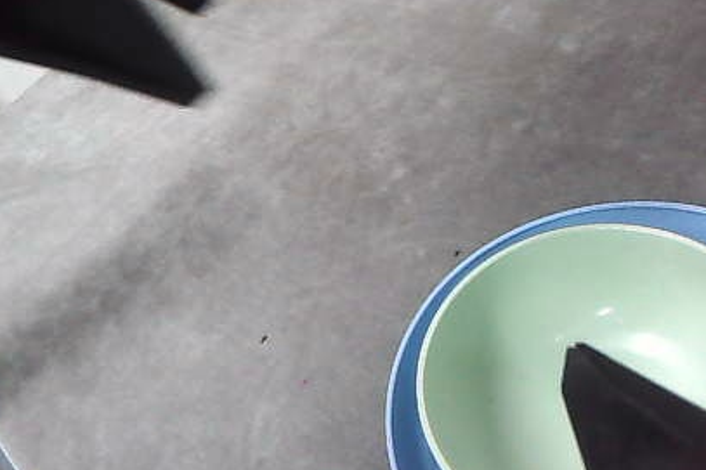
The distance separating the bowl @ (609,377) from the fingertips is 1.9 in.
